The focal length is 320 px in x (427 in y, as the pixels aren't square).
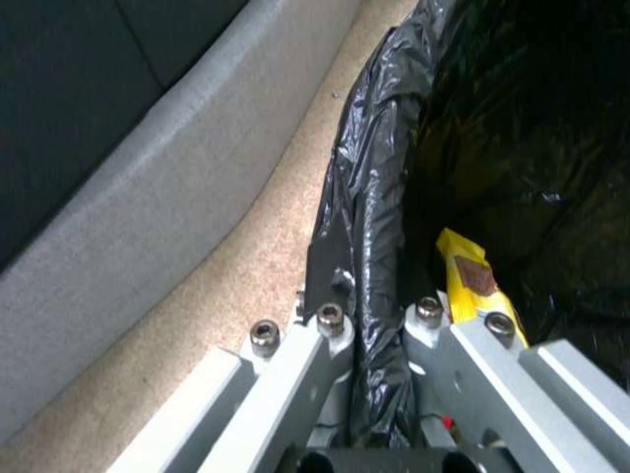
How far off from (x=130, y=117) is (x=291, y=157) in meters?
0.266

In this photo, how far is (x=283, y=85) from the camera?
493 mm

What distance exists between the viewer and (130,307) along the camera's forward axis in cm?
44.0

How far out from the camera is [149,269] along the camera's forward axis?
1.390 feet

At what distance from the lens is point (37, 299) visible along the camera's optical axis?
1.103 ft

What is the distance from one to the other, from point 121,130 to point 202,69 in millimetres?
107

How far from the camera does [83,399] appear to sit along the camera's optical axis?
0.444 m

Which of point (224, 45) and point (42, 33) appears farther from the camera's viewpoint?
point (224, 45)

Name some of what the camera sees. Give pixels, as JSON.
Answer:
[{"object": "yellow wrapper", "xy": [470, 283]}]

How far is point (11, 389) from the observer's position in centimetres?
38.4

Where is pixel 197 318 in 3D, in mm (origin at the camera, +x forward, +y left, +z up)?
(458, 168, -83)

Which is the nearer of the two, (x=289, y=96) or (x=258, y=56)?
(x=258, y=56)

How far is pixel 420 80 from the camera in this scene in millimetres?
123

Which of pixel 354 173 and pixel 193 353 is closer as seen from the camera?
pixel 354 173

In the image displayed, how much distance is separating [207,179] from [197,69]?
0.337 feet

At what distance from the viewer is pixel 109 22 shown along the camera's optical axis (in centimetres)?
28.8

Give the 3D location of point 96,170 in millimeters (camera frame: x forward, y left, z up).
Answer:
(326, 226, 56)

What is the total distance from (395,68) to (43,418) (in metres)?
0.572
